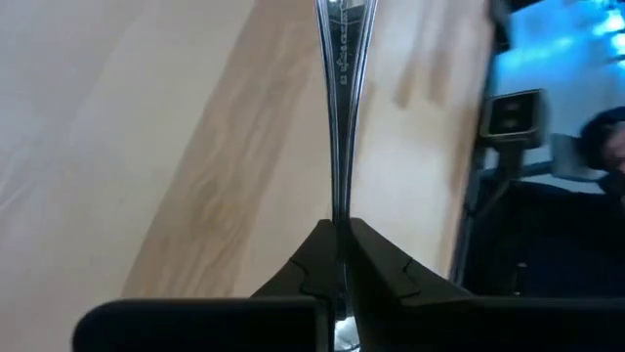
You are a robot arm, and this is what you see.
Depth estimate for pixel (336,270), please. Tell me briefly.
It's roughly 2.8 in from the lens.
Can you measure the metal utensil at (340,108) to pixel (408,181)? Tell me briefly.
They're about 6.6 in apart.
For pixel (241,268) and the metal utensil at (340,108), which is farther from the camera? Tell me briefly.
Pixel (241,268).
